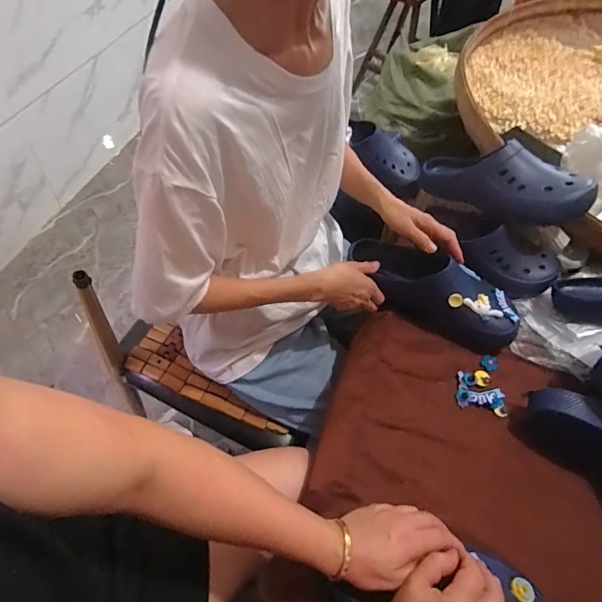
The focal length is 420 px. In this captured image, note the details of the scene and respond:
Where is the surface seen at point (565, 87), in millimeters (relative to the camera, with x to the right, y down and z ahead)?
(672, -544, 1067)

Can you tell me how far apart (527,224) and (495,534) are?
48.2 centimetres

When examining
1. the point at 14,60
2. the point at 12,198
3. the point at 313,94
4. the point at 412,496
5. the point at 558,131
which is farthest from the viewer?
the point at 12,198

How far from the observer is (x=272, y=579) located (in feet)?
1.778

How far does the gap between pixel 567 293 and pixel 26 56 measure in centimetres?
163.1

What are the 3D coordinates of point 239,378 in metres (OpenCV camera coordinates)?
(-0.110, 0.138, 0.747)

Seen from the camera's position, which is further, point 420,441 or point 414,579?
point 420,441

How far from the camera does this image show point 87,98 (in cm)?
157.8

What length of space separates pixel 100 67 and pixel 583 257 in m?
1.699

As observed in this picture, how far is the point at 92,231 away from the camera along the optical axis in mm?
1613

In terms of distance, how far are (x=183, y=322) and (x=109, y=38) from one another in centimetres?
143.2

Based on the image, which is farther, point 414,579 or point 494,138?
point 494,138

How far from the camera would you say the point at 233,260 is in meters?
0.644

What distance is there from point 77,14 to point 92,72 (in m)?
0.182

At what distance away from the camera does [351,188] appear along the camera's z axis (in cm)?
69.7

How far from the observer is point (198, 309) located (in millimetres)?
589

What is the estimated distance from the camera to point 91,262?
1537 millimetres

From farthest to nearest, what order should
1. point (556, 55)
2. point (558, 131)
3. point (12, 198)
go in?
point (12, 198) > point (556, 55) > point (558, 131)

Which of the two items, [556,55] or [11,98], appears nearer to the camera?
[556,55]

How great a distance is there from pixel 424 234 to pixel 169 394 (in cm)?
54.7

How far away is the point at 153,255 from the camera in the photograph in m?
0.485

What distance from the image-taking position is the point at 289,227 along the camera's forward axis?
0.607 meters

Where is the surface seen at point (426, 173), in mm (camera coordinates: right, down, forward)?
(239, -241, 796)
